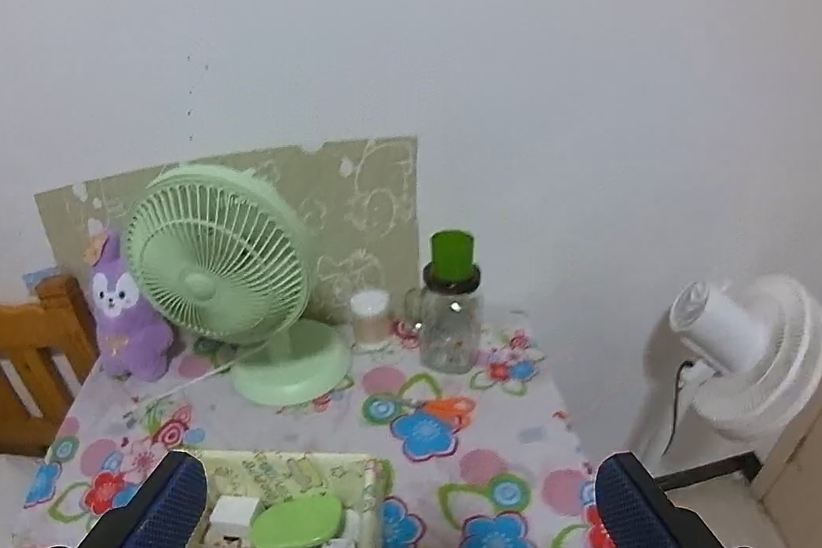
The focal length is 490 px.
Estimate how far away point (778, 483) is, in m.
1.040
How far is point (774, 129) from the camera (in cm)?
60.2
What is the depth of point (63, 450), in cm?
54.0
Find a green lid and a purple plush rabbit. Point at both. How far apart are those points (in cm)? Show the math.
Green lid: pixel (453, 245), depth ~ 55.3 cm
Purple plush rabbit: pixel (134, 337), depth ~ 62.3 cm
Offset across the image ~ 45.6 cm
Depth offset = 62.3 - 55.3 = 7.0 cm
Straight-line distance = sqrt(offset across the image**2 + depth offset**2) = sqrt(45.6**2 + 7.0**2) = 46.1 cm
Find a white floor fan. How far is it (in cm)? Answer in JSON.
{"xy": [758, 337], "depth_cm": 60.7}
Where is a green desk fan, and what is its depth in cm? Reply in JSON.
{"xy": [222, 255], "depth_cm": 43.4}
